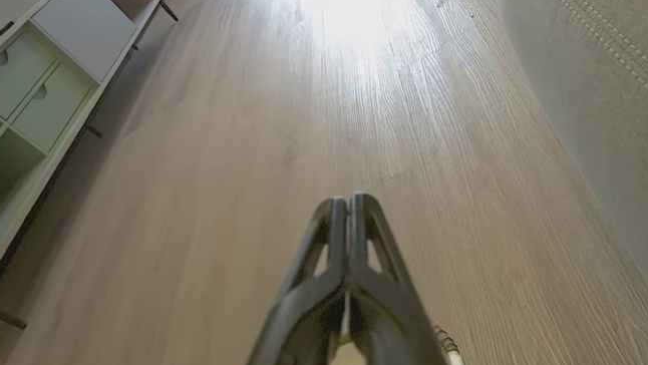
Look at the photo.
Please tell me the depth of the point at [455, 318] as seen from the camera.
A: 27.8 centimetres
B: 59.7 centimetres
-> B: 59.7 centimetres
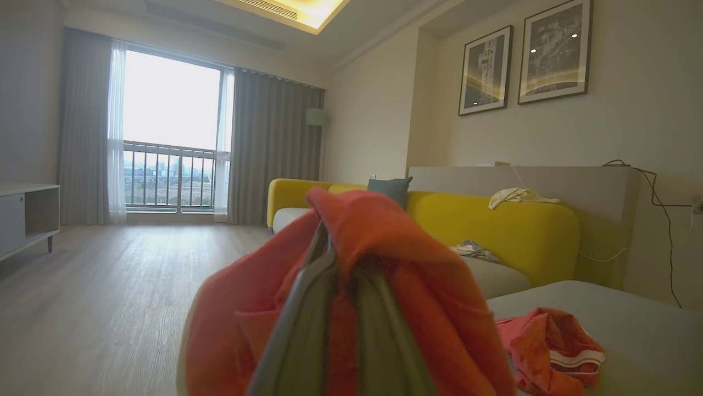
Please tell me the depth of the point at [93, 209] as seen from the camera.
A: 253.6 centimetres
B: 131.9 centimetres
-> A: 253.6 centimetres
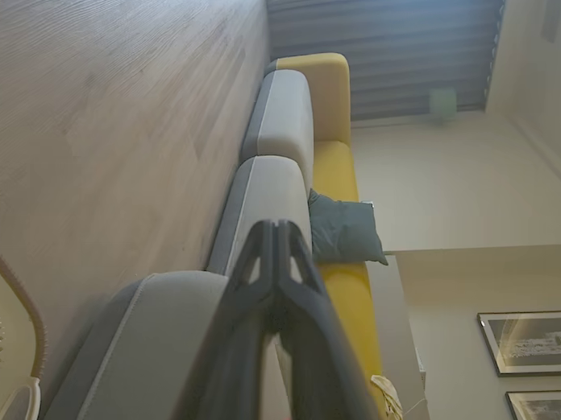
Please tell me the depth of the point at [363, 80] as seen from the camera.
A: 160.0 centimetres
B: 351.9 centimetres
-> B: 351.9 centimetres
